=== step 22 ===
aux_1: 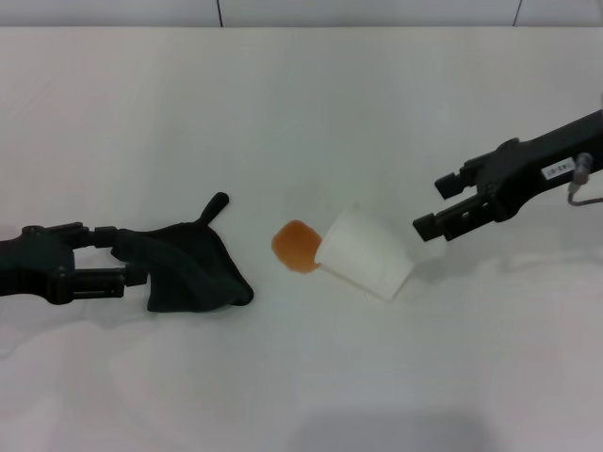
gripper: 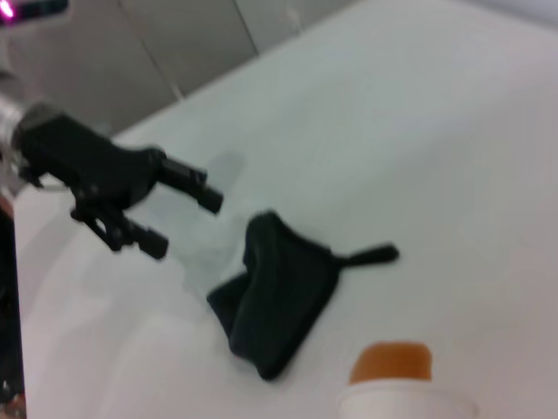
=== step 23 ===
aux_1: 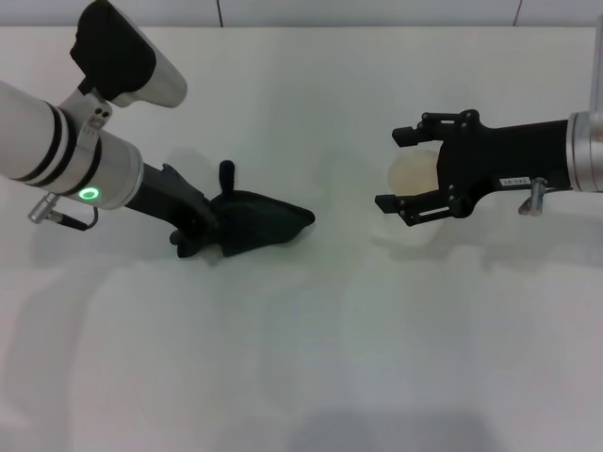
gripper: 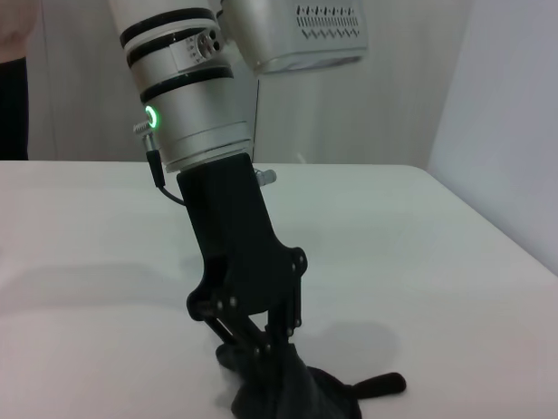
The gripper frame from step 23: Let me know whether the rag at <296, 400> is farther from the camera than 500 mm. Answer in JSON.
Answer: {"value": false}
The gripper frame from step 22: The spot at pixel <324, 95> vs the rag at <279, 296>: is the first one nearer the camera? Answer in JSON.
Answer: {"value": false}
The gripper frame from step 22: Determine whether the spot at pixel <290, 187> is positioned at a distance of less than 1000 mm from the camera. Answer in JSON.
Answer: {"value": true}
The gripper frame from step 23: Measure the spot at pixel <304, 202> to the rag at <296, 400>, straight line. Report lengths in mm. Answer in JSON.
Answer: {"value_mm": 350}
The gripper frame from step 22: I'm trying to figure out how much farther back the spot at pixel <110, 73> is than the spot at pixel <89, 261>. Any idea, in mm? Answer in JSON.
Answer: {"value_mm": 1053}
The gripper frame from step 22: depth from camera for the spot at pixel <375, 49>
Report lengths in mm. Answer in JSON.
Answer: {"value_mm": 642}
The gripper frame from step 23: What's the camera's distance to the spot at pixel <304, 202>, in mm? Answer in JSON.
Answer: {"value_mm": 647}
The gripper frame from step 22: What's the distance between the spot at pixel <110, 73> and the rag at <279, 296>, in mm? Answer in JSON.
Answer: {"value_mm": 1357}
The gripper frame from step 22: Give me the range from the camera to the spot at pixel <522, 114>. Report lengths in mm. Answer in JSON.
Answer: {"value_mm": 477}
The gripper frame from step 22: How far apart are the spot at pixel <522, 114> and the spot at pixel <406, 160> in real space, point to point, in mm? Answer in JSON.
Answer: {"value_mm": 106}
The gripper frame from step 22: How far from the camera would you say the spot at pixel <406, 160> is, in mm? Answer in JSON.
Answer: {"value_mm": 482}
